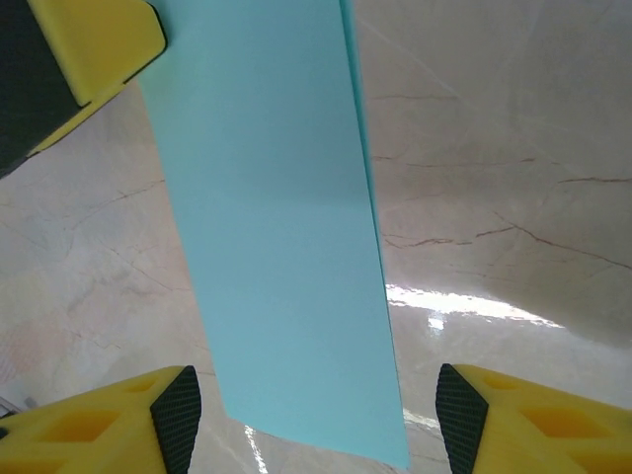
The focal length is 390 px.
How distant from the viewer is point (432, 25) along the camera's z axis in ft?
0.310

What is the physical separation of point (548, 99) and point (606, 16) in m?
0.017

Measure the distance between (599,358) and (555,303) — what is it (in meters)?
0.018

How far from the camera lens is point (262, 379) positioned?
7.09 inches

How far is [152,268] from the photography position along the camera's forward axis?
19.7cm

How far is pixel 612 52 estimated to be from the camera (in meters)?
0.079

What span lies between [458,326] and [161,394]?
86 mm

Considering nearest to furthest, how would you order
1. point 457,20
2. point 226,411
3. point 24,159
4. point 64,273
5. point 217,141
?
point 457,20 < point 24,159 < point 217,141 < point 226,411 < point 64,273

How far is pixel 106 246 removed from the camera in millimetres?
214

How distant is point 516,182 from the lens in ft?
0.316

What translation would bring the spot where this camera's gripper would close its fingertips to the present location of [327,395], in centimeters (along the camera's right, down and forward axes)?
(0.5, 3.0, 6.8)

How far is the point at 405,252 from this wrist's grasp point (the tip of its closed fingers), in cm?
4.9

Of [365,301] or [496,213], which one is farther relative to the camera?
[365,301]

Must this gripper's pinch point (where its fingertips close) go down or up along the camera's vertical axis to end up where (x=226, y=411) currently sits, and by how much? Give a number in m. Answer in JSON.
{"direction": "down", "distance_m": 0.057}

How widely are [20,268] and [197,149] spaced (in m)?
0.237

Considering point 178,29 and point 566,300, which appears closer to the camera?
point 566,300

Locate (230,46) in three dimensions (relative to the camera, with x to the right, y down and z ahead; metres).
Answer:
(-0.027, -0.063, 0.127)

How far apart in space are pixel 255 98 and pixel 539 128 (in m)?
0.085

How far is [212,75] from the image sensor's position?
135 millimetres

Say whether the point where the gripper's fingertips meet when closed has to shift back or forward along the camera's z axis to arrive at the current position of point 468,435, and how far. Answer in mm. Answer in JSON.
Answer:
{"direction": "back", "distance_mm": 17}

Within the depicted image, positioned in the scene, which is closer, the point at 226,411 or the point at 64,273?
the point at 226,411

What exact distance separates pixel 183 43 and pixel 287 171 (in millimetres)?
60

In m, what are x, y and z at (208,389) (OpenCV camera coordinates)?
(-0.055, 0.082, 0.209)

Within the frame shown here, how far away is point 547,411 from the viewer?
6.8cm

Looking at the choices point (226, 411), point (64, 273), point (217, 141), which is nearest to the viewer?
point (217, 141)

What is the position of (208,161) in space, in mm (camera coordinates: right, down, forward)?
(-40, -30, 150)

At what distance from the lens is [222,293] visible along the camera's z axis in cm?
17.4
